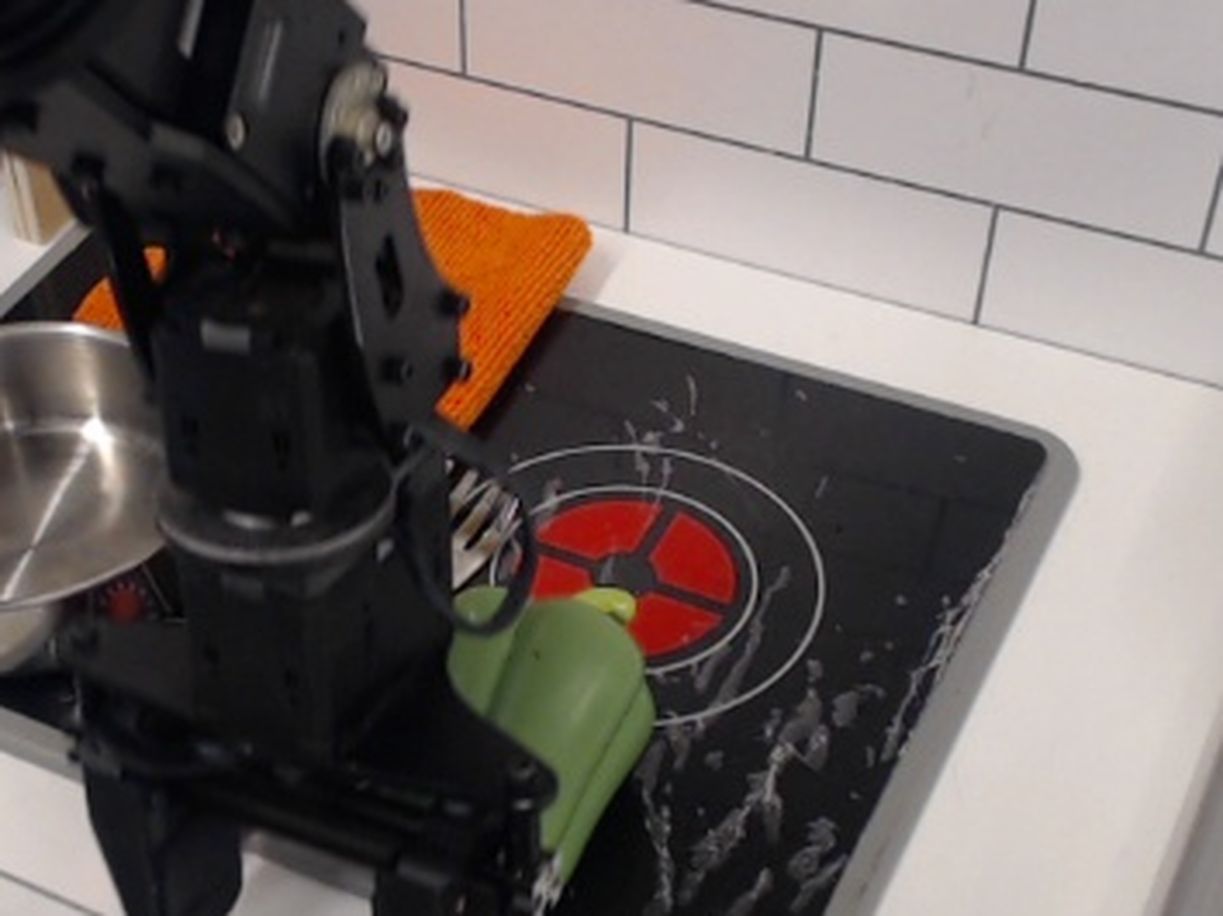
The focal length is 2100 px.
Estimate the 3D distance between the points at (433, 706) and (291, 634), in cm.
3.5
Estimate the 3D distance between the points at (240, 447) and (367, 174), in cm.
5.0
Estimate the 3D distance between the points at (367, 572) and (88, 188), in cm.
7.9
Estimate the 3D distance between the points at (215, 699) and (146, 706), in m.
0.03
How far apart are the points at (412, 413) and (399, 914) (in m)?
0.09
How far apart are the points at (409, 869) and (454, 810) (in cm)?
1.3
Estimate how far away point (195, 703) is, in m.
0.36
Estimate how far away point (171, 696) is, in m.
0.37
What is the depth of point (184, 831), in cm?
40.2
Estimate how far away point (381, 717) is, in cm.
36.6
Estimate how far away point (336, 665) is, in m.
0.35
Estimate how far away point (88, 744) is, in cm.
38.5
